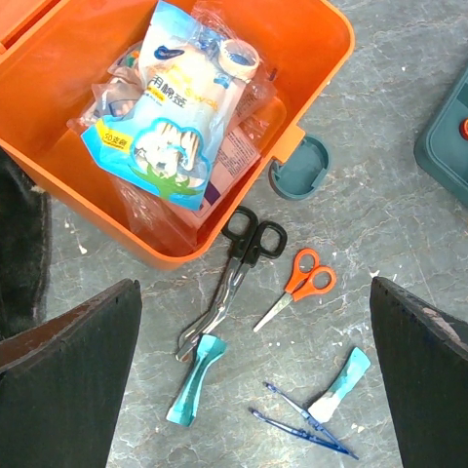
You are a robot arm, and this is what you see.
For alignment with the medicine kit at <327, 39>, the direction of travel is right.
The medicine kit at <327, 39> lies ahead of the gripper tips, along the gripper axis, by 23.3 centimetres.
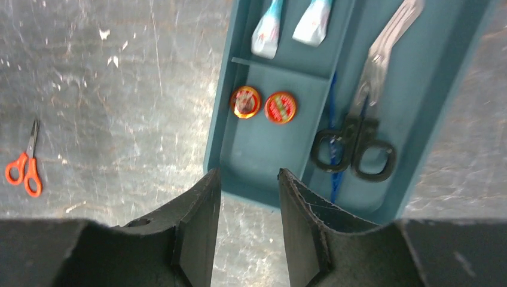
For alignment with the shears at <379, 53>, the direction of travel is right.
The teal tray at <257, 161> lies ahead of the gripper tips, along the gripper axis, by 5.2 centimetres.
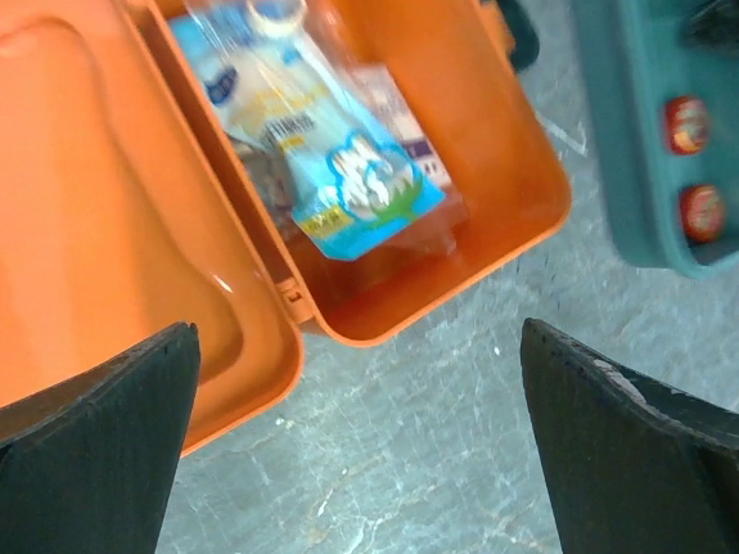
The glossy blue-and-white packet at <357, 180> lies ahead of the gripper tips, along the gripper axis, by 15.4 centimetres.
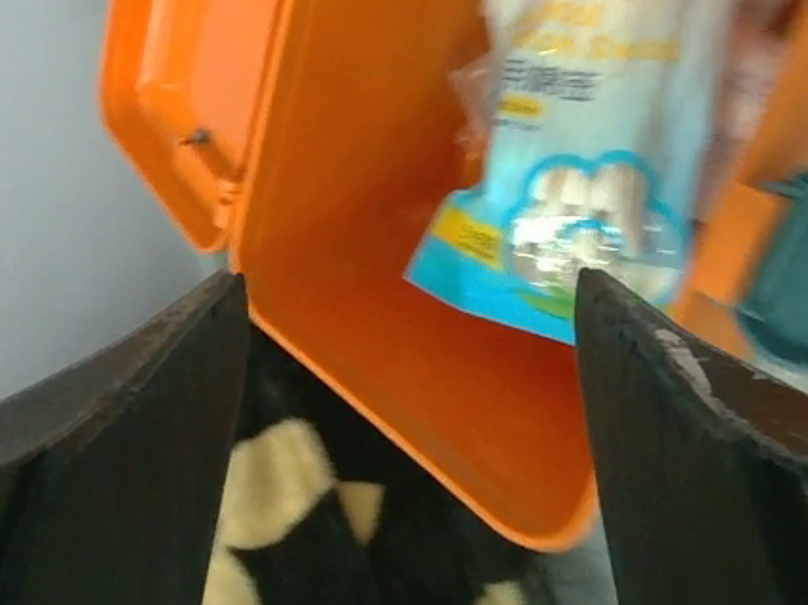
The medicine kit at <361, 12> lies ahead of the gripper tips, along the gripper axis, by 14.8 centimetres.
